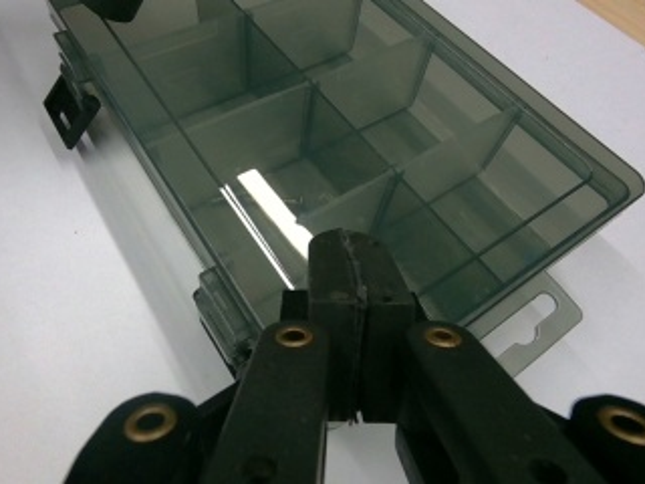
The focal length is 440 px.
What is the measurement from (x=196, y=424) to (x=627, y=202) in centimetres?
15.3

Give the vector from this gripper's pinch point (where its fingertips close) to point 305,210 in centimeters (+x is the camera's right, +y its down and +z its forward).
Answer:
(-1.2, -1.9, 6.7)

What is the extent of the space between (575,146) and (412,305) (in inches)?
4.73

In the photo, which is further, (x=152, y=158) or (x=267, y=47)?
(x=267, y=47)

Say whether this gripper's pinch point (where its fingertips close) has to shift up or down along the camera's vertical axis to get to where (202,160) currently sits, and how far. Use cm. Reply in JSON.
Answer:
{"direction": "up", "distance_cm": 3.6}

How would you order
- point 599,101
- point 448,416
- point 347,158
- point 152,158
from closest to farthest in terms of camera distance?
point 448,416, point 152,158, point 347,158, point 599,101

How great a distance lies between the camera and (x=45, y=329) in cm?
14.4

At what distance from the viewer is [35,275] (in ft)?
0.503

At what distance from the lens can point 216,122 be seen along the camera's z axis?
0.147 metres

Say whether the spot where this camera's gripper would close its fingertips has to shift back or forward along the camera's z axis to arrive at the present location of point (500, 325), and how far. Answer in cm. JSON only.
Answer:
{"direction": "forward", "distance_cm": 2.6}

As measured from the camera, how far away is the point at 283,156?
184mm

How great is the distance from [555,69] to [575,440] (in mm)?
249

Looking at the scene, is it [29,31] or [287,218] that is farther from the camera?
[29,31]

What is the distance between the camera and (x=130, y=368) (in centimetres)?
14.1

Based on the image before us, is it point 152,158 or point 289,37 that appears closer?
point 152,158

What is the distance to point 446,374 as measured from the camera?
0.063 m

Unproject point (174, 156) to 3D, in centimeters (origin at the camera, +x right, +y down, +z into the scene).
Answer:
(-5.0, -2.9, 14.6)

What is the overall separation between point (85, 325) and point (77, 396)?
0.077 feet

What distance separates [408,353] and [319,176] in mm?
128

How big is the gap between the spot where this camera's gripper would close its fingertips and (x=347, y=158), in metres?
0.064

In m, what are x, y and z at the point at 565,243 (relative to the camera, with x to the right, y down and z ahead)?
(0.075, 0.000, 0.137)

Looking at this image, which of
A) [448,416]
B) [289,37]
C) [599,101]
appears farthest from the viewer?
[599,101]

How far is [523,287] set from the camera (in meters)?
0.133

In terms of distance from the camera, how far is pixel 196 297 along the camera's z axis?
0.128 metres

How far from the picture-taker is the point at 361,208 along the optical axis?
146 millimetres

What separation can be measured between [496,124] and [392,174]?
55mm

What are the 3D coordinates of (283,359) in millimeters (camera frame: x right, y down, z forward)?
(-6, 18, 65)
